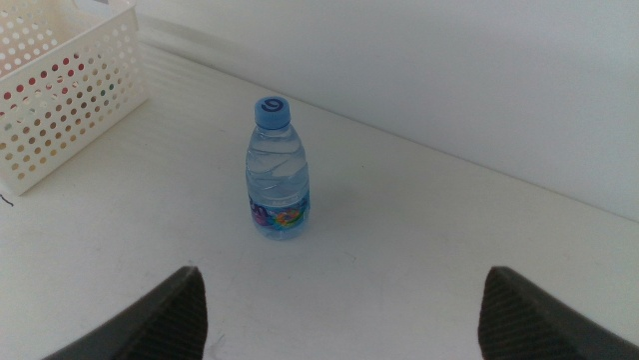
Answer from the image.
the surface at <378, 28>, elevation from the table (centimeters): 14.8
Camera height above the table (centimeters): 40.5
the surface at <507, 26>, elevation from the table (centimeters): 19.0
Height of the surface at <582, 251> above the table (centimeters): 0.0
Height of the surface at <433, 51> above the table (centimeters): 14.0
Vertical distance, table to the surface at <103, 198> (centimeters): 0.0
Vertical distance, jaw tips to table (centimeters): 29.8
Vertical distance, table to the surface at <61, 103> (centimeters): 7.7
